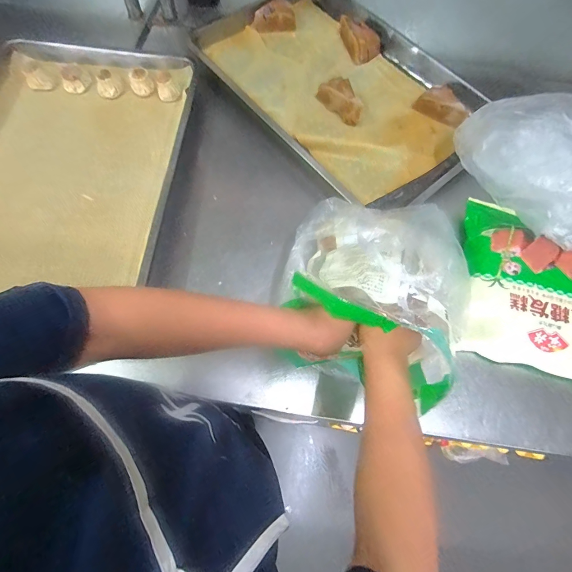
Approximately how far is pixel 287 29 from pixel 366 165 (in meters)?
0.444

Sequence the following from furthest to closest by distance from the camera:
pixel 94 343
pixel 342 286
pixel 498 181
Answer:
pixel 498 181 > pixel 342 286 > pixel 94 343

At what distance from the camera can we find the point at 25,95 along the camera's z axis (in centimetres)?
74.8

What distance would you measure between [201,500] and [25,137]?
0.805m

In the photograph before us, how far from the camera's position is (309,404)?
52.8 cm

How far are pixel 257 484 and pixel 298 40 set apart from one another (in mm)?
946

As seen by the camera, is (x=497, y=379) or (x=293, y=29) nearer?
(x=497, y=379)

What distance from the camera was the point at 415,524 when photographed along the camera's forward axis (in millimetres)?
269

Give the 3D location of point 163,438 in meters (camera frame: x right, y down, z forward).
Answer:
(-0.101, 0.126, 0.291)

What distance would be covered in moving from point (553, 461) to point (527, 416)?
1.013 m

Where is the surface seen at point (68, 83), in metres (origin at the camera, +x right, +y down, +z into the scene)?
(-0.465, -0.434, 0.750)

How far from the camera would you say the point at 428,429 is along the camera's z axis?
53.8 cm

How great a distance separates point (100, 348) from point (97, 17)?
3.724 ft

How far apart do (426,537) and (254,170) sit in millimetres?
623

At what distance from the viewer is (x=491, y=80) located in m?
0.892

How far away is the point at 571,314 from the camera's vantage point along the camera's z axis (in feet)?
1.811

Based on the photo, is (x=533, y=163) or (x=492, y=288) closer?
(x=533, y=163)

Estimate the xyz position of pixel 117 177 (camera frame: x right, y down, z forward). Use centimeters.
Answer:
(-33.4, -21.4, 69.3)

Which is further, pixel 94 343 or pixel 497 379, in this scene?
pixel 497 379

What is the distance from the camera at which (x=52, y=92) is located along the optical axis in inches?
29.99

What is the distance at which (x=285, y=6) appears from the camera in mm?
837

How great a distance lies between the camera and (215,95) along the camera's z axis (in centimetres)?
72.9

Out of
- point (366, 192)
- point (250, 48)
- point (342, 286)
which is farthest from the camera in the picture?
point (250, 48)
